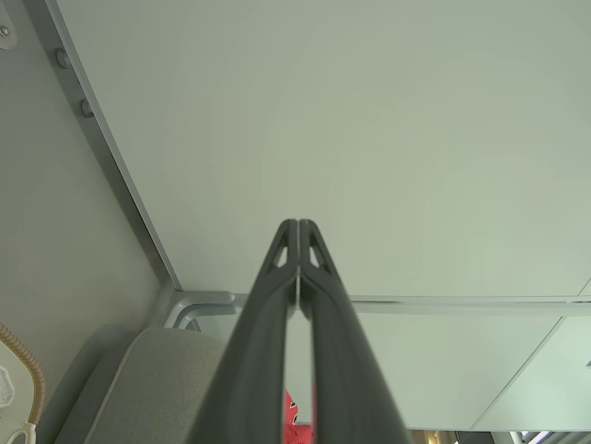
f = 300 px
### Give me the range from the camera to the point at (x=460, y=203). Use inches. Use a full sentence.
The point at (x=460, y=203) has a depth from the camera of 24.6 inches.

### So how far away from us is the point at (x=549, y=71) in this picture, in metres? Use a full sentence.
The z-distance from the camera to the point at (x=549, y=71) is 0.452 metres.

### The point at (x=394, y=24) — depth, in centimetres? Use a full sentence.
The point at (x=394, y=24) appears at a camera distance of 44.2 centimetres.

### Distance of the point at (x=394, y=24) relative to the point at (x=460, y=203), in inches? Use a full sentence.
The real-world distance between the point at (x=460, y=203) and the point at (x=394, y=24) is approximately 14.7 inches.

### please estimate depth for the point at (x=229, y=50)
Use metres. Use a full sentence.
From the lens, the point at (x=229, y=50) is about 0.482 metres away.

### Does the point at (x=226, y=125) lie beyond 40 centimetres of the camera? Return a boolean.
True

